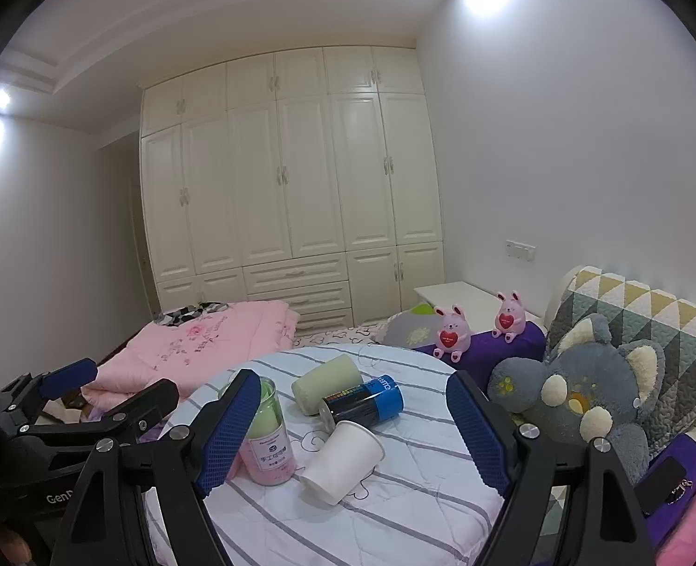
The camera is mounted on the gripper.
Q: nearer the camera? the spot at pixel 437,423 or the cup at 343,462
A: The cup at 343,462.
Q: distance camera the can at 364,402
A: 0.36 metres.
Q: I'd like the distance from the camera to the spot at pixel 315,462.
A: 0.26 metres.
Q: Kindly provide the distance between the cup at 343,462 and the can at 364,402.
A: 0.11 metres.
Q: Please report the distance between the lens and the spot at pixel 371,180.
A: 2.02 metres.
